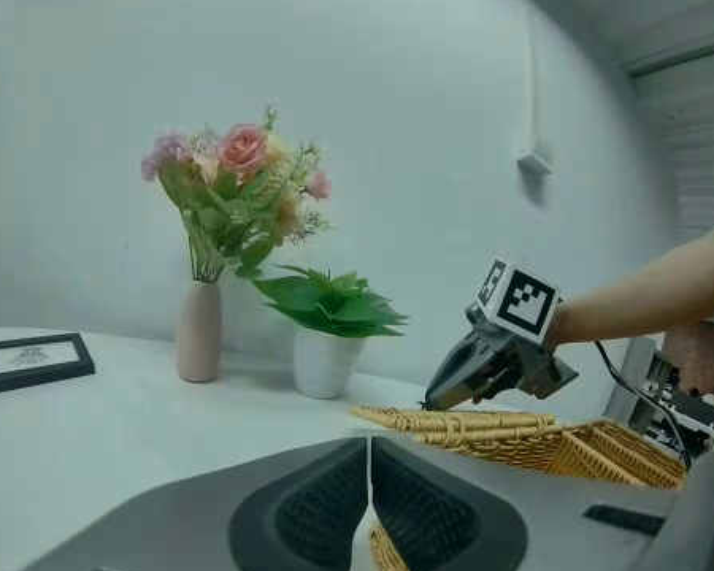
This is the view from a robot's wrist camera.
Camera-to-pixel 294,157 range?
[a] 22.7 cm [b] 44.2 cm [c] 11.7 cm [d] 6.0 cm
[a]
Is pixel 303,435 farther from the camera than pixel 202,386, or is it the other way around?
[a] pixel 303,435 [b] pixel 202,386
[b]
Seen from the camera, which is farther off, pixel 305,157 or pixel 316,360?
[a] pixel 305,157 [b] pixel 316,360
[b]
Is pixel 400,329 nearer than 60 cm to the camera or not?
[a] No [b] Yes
[b]
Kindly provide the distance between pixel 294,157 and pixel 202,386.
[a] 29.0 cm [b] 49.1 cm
[a]
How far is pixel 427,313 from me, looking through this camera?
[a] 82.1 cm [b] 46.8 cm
[b]
